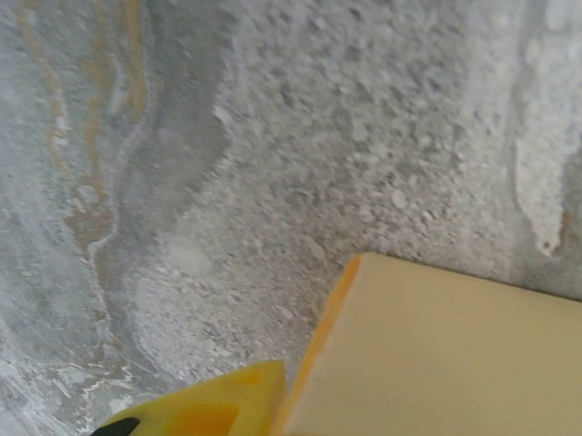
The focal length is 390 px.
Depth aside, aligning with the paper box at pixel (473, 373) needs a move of nineteen millimetres right and thirty-three millimetres up.
